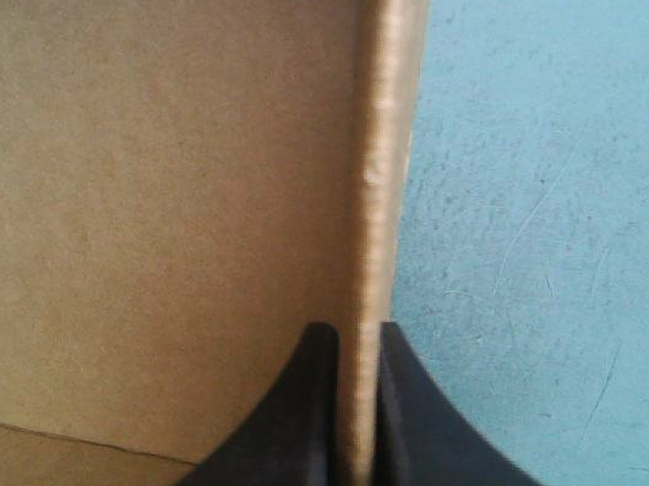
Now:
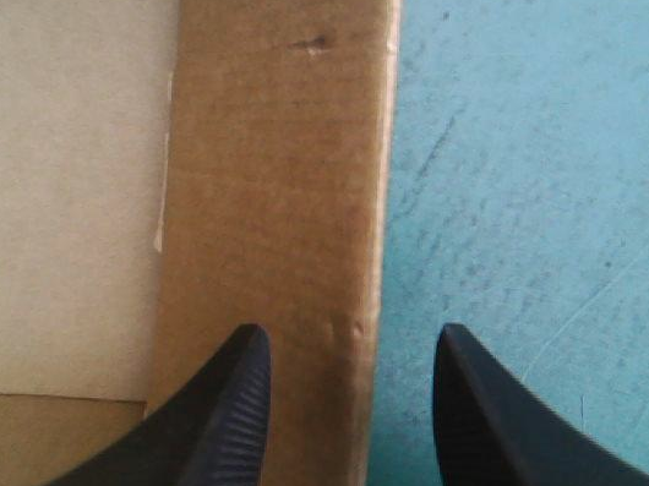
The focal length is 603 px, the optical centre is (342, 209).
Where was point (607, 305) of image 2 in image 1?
[549, 209]
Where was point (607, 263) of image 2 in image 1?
[542, 180]
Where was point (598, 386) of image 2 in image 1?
[556, 266]
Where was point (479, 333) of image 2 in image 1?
[463, 242]
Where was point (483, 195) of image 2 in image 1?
[445, 149]
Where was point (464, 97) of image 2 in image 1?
[420, 89]
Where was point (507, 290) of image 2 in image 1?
[476, 210]
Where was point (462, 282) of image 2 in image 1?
[444, 209]
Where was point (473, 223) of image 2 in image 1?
[443, 168]
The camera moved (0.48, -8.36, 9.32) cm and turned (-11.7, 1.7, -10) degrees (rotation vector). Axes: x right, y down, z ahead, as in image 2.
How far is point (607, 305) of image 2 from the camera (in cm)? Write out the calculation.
Match in image 1: (549, 209)
Lens distortion: small
With the camera's turn undone = (549, 209) rotated by (11.7, -1.7, 10) degrees = (540, 120)
Disparity in y = 120 - 305 = -185 px
Pixels from centre = 120 - 209 = -89 px
Depth = (focal length * move down - pixels from centre * move ahead) / disparity = (603 * (-8.36) - (-89) * 9.32) / (-185) = (-5041.08 - (-829.48)) / (-185) = -4211.6 / (-185) = 22.8 cm
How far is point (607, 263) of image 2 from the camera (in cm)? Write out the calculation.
Match in image 1: (542, 180)
Lens distortion: small
With the camera's turn undone = (542, 180) rotated by (11.7, -1.7, 10) degrees = (540, 90)
Disparity in y = 90 - 263 = -173 px
Pixels from centre = 90 - 209 = -119 px
Depth = (focal length * move down - pixels from centre * move ahead) / disparity = (603 * (-8.36) - (-119) * 9.32) / (-173) = (-5041.08 - (-1109.08)) / (-173) = -3932 / (-173) = 22.7 cm
